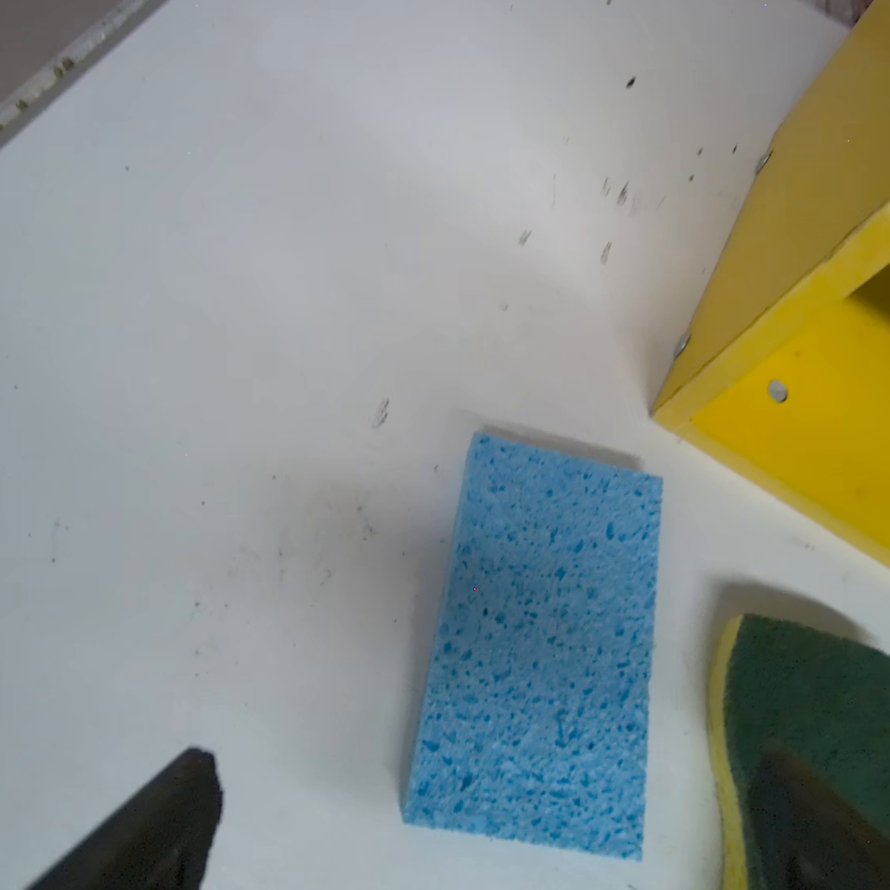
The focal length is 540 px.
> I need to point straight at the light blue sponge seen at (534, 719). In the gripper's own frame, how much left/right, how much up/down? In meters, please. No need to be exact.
right by 0.02, down by 0.06
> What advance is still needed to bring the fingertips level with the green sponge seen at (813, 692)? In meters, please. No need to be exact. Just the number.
0.07
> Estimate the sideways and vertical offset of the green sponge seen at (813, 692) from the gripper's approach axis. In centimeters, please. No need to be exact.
right by 12, down by 6
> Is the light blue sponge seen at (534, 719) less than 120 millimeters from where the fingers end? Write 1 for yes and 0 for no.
1
